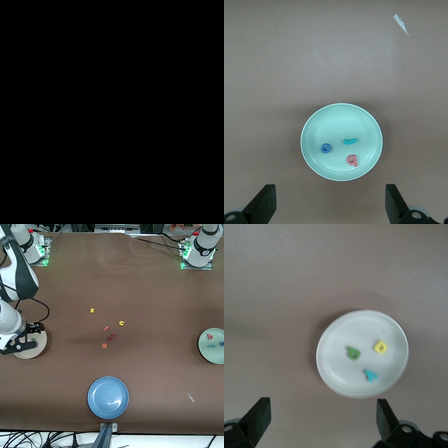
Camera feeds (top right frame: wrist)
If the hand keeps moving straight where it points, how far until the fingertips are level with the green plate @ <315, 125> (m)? About 0.294 m
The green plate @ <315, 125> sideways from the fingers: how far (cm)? Left 5.8 cm
